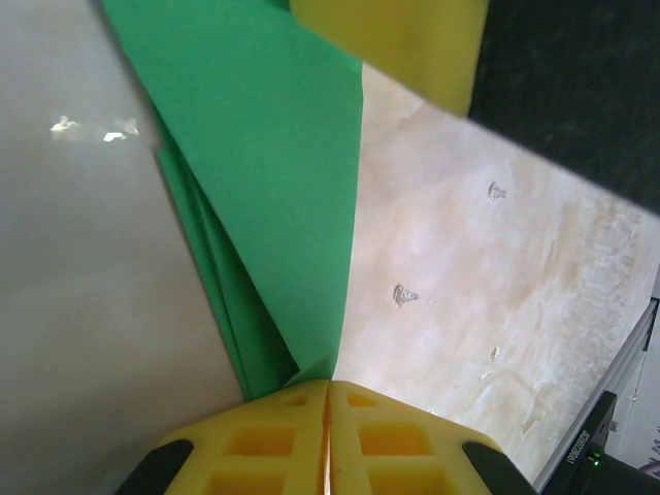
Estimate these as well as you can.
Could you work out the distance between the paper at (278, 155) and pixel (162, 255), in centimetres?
2.5 centimetres
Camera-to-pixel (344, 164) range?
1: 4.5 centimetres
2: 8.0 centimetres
2
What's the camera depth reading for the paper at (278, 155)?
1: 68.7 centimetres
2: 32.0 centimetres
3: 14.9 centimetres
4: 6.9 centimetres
4
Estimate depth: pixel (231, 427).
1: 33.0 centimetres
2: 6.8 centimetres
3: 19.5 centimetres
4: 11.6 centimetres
2
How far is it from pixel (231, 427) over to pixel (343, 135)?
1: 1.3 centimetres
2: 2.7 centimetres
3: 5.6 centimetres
3
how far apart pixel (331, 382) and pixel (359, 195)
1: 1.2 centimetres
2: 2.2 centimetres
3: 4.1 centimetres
3
